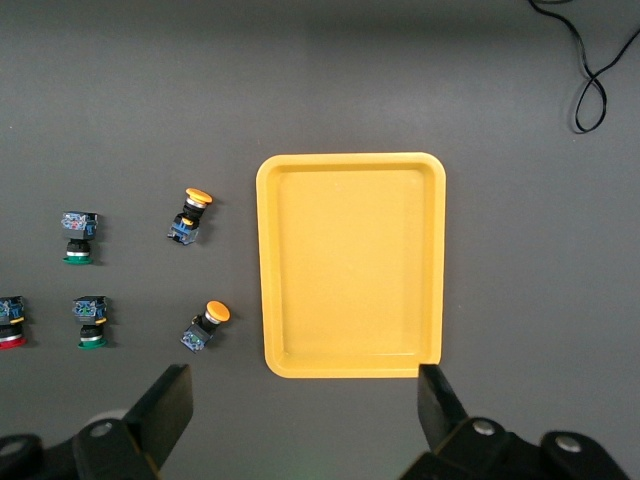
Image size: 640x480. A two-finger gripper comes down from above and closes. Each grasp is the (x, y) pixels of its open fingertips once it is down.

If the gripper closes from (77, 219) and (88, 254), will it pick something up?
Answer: No

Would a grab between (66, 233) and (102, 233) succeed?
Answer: Yes

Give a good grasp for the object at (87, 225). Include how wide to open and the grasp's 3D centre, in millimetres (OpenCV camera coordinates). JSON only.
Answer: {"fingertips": [[59, 229], [105, 236]], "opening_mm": 73, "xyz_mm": [-368, -13, 589]}

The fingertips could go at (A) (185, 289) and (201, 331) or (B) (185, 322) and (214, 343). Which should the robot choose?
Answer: B

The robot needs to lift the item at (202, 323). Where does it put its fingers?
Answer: [[192, 311], [221, 335]]

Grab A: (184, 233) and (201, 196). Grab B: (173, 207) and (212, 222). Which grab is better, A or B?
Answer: B

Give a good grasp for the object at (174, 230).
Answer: [[177, 207], [208, 224]]

